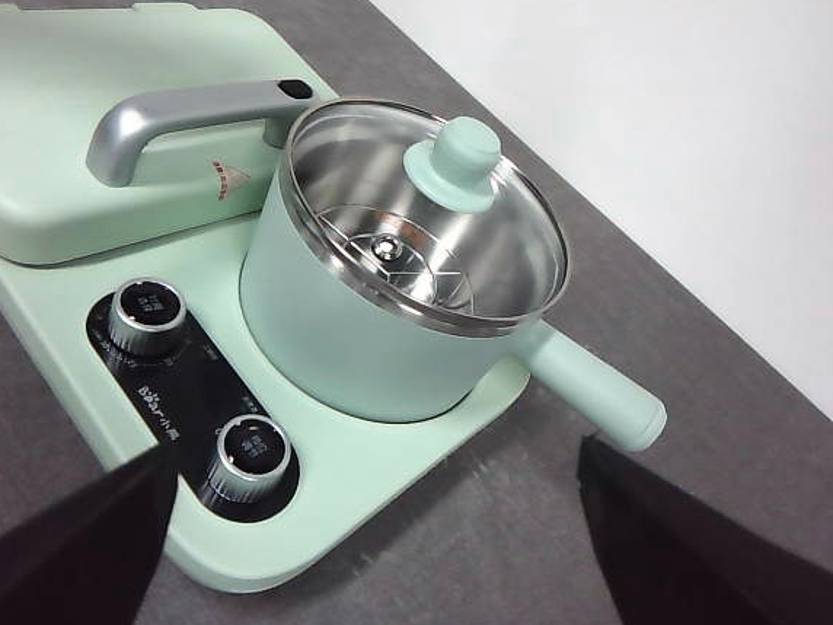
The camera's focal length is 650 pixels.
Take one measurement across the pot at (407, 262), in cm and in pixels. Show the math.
Actual size ≈ 14.8 cm
Opposite edges: (446, 409), (478, 121)
Size in pixels = √((478 − 446)² + (409 − 121)²) = 290 px
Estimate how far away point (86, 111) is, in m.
0.350
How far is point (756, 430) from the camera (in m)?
0.568
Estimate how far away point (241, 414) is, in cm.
30.9
